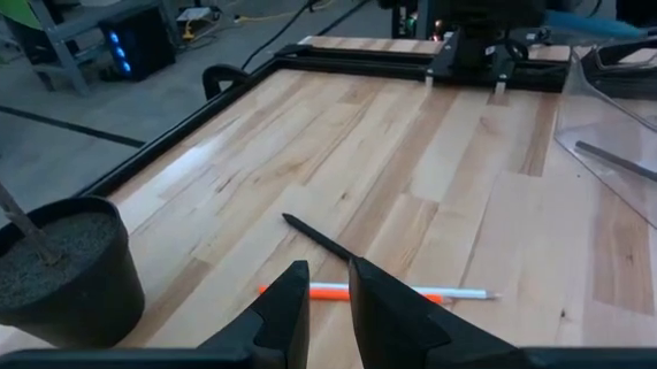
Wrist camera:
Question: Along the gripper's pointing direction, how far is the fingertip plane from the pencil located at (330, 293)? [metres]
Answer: Estimated 0.194m.

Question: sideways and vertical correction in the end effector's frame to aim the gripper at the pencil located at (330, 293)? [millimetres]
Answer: Shift 24mm right and 130mm down.

